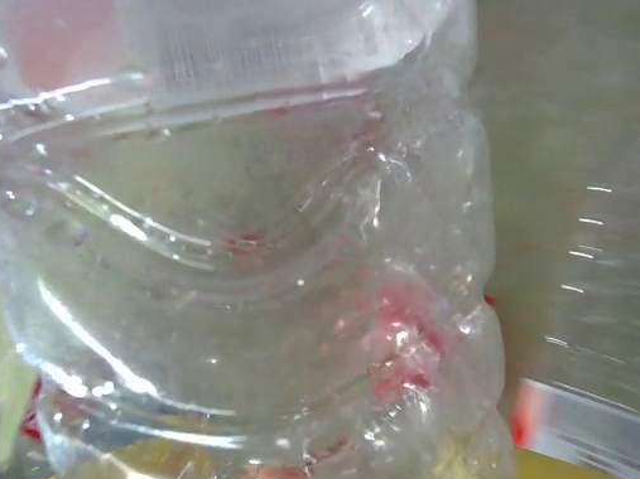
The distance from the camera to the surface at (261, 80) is 29.1 centimeters.
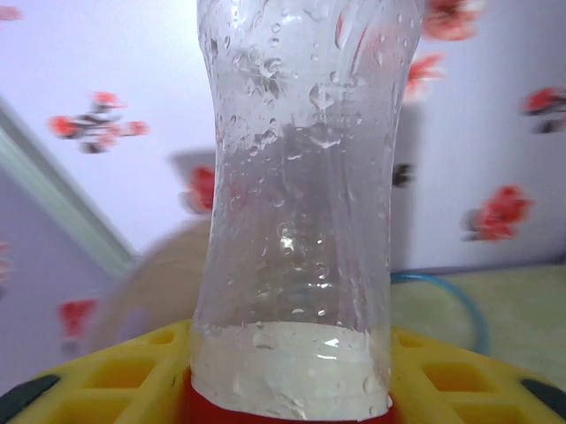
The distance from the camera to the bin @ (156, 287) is 35.3 centimeters.
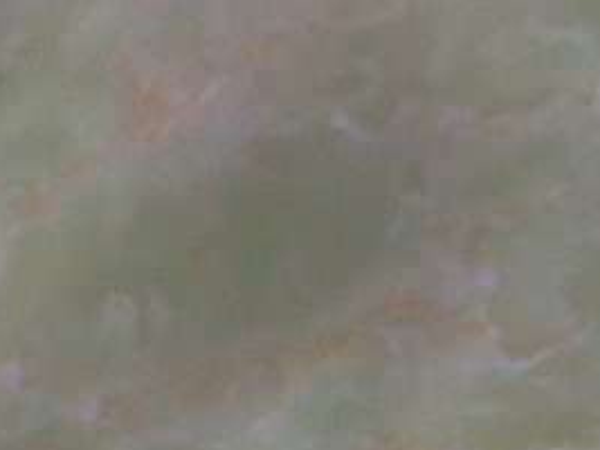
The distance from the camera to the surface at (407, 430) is 22.7 centimeters.
